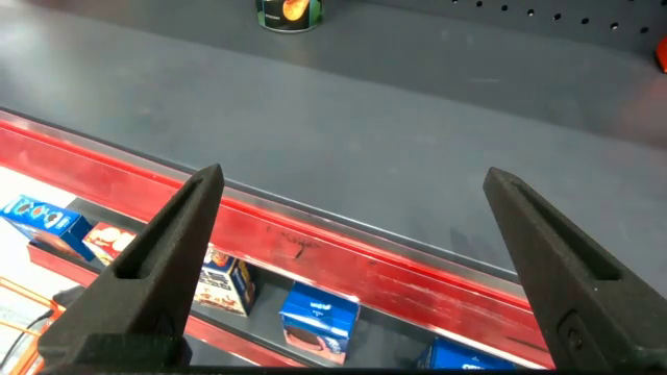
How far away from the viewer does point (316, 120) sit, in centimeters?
approximately 24.7 centimeters
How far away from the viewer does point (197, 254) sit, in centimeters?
approximately 9.8 centimeters
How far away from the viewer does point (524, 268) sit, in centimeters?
approximately 9.8 centimeters
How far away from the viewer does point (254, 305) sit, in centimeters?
approximately 54.5 centimeters
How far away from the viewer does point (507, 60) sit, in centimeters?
approximately 29.2 centimeters
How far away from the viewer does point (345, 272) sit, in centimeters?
approximately 19.7 centimeters
